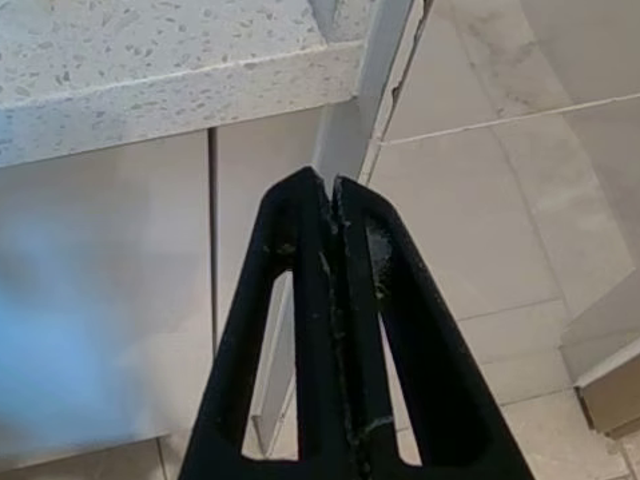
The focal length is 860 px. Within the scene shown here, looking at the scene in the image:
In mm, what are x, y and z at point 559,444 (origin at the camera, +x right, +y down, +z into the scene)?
(287, 249, 1069)

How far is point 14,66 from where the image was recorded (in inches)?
11.94

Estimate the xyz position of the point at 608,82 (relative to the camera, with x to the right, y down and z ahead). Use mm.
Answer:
(123, -67, 380)

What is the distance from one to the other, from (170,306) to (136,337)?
0.216 ft

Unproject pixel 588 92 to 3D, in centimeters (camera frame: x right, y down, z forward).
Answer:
(11.5, -6.3, 38.3)

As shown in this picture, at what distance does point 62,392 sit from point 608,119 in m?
0.51

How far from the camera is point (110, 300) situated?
0.55 meters

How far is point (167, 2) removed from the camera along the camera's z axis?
32.0 centimetres

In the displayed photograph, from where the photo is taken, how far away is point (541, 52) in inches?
13.46

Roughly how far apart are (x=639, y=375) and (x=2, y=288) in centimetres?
73.7

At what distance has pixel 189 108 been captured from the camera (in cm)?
32.6

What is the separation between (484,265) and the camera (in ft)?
1.88

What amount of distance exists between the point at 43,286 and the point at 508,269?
0.31m

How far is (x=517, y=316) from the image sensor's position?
2.372 ft

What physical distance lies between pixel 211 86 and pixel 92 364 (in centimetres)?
41.1

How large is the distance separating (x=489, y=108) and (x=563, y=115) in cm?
4.7

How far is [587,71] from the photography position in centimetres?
36.7

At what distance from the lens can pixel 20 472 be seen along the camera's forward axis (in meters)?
1.00
